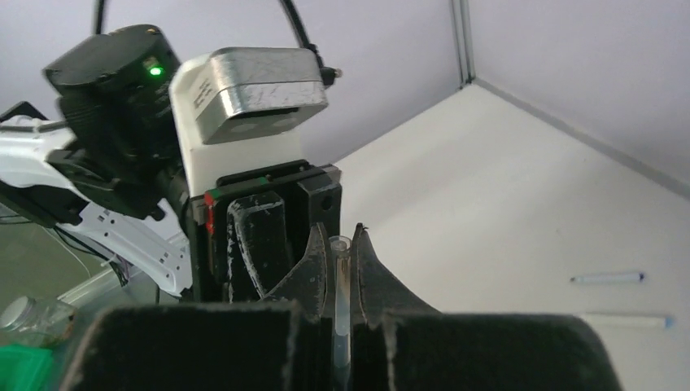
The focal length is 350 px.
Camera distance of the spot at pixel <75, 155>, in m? 0.240 metres or so.
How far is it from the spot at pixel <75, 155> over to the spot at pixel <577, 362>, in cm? Around 29.9 centimetres, point to point.
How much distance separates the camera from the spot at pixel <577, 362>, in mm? 31 millimetres.
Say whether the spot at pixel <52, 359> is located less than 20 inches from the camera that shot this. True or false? False.
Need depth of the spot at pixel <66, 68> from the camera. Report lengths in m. It's roughly 0.169 metres from the lens.
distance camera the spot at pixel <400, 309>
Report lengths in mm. I'd estimate 70 millimetres.
